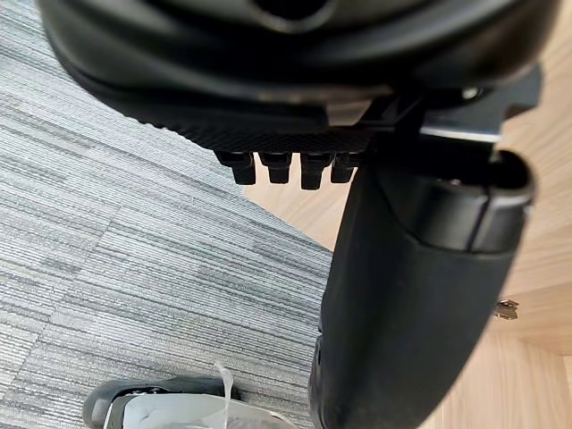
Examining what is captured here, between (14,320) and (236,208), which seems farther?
(236,208)

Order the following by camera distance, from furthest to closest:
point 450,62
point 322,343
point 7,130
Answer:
point 7,130
point 322,343
point 450,62

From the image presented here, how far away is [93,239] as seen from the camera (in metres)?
0.44

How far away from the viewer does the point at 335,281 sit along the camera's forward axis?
0.220ft

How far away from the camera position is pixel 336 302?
0.07 m

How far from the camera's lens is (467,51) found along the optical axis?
0.04 m

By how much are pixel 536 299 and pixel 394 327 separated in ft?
1.54

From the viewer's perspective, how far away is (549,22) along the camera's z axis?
4.2 cm

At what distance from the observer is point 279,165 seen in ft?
0.42

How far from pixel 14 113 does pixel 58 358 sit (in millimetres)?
441

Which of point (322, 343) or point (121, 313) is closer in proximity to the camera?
point (322, 343)

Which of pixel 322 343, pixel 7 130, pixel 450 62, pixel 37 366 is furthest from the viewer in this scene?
pixel 7 130

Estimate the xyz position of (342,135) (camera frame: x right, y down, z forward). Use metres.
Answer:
(0.011, -0.021, 0.062)

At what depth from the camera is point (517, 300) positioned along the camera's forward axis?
0.40 metres

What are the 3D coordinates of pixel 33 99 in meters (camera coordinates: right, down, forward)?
(-0.497, -0.240, 0.492)

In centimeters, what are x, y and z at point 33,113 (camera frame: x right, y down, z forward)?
(-48.6, -21.1, 48.3)

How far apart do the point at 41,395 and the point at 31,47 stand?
65.6 cm

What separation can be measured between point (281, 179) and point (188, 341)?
382mm

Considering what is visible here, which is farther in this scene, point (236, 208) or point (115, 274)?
point (236, 208)

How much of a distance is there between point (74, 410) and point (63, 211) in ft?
0.98

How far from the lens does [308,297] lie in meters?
0.52

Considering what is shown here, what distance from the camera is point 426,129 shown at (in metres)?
0.05

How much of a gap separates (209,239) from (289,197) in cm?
18.0
